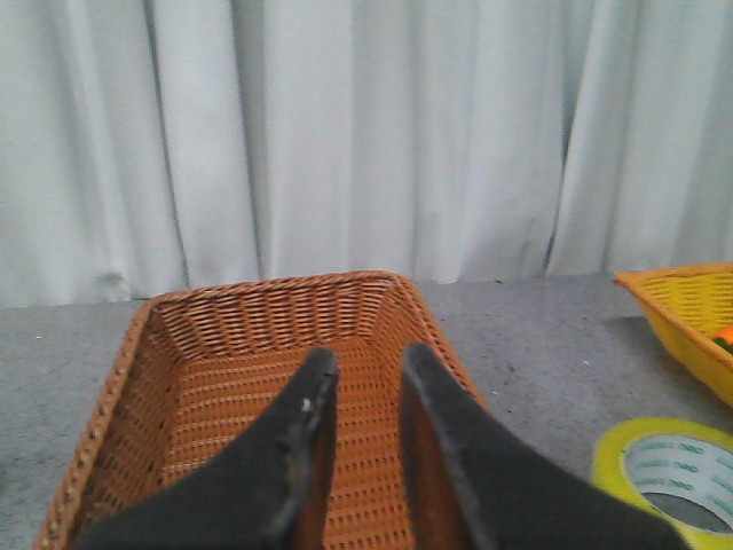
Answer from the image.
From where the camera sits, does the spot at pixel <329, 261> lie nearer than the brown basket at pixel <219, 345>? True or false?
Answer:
False
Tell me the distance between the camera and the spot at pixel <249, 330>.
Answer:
51.9 centimeters
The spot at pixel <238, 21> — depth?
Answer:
55.8 centimeters
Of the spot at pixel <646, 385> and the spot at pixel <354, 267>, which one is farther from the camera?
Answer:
The spot at pixel <354, 267>
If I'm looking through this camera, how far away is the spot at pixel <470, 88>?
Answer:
60.5 centimeters
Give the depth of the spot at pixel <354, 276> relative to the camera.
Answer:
53.4 centimeters
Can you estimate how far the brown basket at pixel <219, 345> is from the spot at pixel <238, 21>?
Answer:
31.5 centimeters
